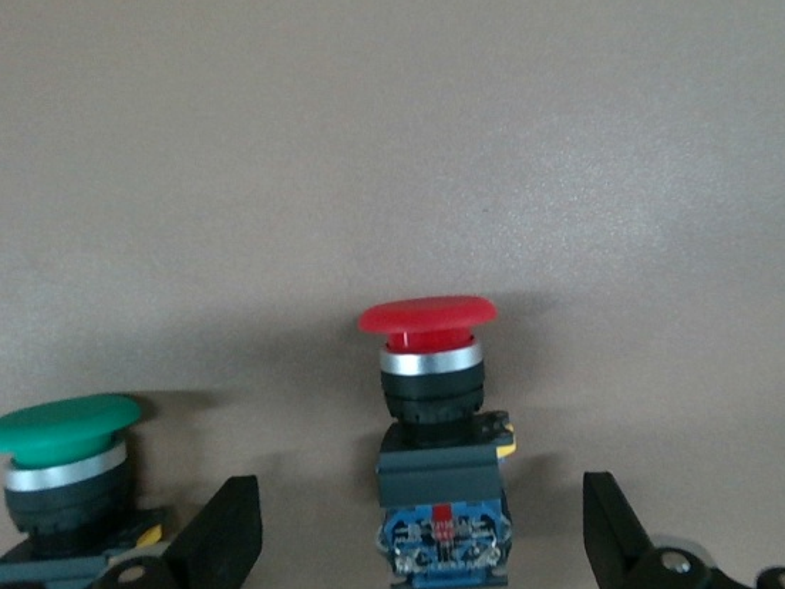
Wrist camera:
To keep a tool well away from the green-capped button located at (x=64, y=431), on which side of the red button located at (x=427, y=367) should it wait, right or left in the image?
Answer:
right
From the camera's view, which side of the green-capped button located at (x=64, y=431), right or left, is nearer to the gripper?
Answer:
right
